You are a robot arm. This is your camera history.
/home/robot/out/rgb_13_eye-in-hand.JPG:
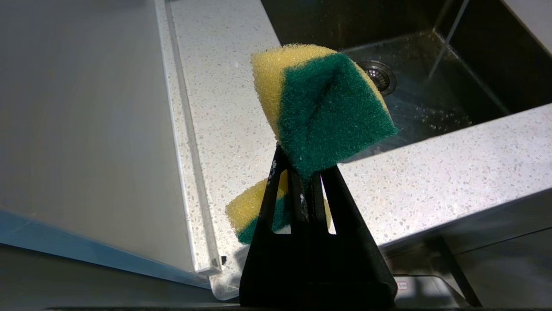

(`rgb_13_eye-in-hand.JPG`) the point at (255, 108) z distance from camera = 0.377 m
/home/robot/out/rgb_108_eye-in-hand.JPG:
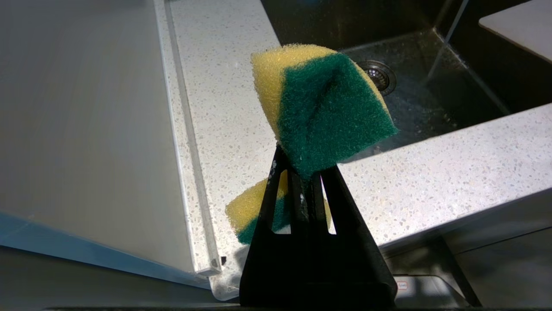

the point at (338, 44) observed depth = 0.713 m
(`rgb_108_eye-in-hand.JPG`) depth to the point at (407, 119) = 0.621 m
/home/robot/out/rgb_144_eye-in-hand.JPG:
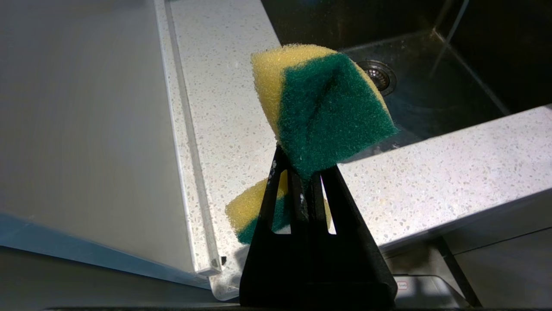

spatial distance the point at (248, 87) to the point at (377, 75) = 0.426 m
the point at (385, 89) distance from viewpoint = 0.671 m
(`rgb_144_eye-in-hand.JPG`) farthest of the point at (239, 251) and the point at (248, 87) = the point at (248, 87)
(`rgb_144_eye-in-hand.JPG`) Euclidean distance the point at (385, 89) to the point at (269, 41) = 0.352 m
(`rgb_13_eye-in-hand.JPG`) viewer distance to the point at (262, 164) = 0.338 m
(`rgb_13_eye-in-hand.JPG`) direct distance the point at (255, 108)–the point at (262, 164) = 0.085 m
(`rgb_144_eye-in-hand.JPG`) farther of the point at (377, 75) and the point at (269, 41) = the point at (377, 75)
